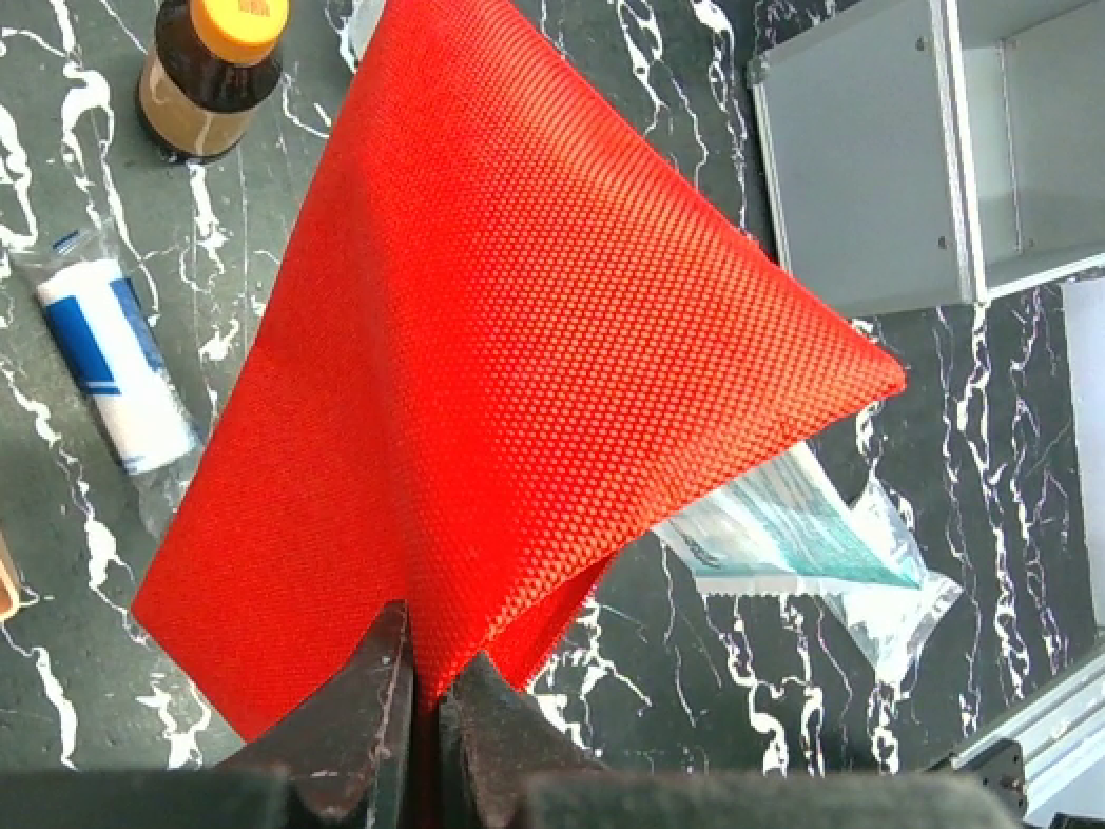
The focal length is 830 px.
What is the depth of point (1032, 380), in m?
0.628
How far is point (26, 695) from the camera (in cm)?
33.7
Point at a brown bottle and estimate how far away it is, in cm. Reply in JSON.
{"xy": [209, 72], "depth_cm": 27.9}
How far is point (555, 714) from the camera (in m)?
0.455
